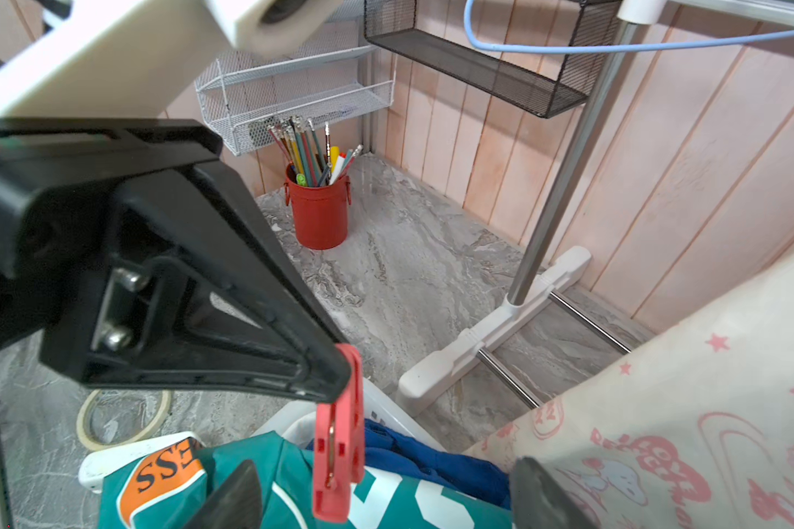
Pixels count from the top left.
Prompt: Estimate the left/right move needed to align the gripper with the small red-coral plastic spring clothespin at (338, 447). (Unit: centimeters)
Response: Left 1.8cm.

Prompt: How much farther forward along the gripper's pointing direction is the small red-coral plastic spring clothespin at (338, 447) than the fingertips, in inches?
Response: 0.8in.

